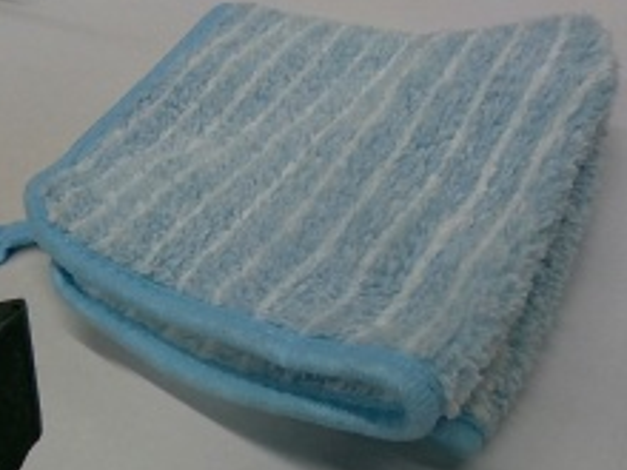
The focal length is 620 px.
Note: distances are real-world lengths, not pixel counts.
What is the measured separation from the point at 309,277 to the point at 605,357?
0.249 ft

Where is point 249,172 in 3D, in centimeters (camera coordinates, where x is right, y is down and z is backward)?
(-2.0, -1.9, -19.4)

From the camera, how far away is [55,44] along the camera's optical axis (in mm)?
337

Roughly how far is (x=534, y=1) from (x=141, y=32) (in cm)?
19.0

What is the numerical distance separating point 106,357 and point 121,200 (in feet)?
0.160

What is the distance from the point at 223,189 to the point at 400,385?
0.295 feet

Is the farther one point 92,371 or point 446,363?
point 92,371

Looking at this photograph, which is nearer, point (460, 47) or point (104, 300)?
point (104, 300)

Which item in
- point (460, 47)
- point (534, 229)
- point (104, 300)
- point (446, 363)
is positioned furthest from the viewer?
point (460, 47)

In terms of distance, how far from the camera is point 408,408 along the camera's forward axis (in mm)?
127

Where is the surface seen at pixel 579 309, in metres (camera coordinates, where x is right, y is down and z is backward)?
(0.070, 0.020, -0.166)

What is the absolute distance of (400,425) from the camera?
131 millimetres

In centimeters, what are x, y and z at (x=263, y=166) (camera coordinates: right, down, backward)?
(-1.6, -2.1, -19.6)

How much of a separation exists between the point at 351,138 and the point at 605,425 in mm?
107

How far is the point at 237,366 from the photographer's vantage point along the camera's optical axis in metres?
0.152

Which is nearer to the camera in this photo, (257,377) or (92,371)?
(257,377)

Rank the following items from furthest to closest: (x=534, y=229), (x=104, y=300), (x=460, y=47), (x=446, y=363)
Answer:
(x=460, y=47)
(x=104, y=300)
(x=534, y=229)
(x=446, y=363)

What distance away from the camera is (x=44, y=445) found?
0.164 meters

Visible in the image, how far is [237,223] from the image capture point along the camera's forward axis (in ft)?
0.583

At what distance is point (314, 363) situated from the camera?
0.441 feet

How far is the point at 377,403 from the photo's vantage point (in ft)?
0.435

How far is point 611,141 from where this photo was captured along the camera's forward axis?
8.16 inches

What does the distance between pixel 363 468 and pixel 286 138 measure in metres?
0.107
